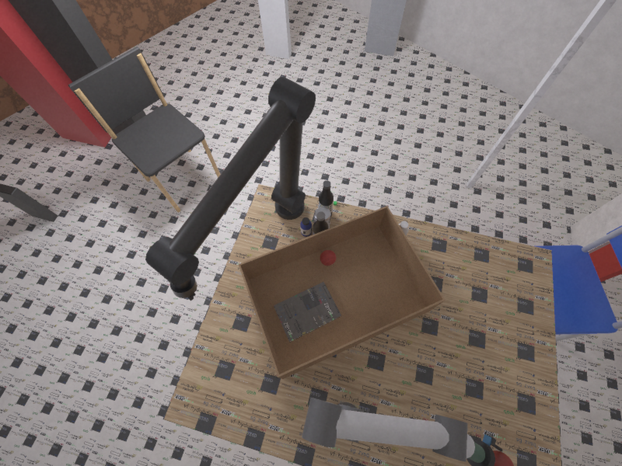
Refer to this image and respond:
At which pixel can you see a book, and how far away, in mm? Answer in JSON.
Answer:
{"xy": [306, 311], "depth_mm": 1234}

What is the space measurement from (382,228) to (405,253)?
6.55 inches

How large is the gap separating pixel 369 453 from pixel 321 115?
236.8cm

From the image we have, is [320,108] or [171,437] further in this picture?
[320,108]

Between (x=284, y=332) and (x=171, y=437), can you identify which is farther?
(x=171, y=437)

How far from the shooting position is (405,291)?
128.3cm

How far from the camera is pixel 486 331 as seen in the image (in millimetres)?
1218

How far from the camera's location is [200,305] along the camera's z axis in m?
2.040

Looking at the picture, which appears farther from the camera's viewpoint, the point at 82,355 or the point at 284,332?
the point at 82,355

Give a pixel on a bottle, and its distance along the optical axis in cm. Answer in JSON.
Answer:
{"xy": [326, 196], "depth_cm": 128.2}

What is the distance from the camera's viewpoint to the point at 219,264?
7.077 feet

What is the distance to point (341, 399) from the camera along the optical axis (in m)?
1.126

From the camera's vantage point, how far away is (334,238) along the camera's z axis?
1314 mm

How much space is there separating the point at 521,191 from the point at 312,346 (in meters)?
2.048

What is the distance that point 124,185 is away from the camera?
7.997 feet

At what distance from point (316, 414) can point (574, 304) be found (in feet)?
4.872

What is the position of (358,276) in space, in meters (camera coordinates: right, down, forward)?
(0.191, 0.173, 1.313)

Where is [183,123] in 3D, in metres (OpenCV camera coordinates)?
(-0.807, -0.693, 2.082)

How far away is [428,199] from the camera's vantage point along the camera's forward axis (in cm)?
235.4
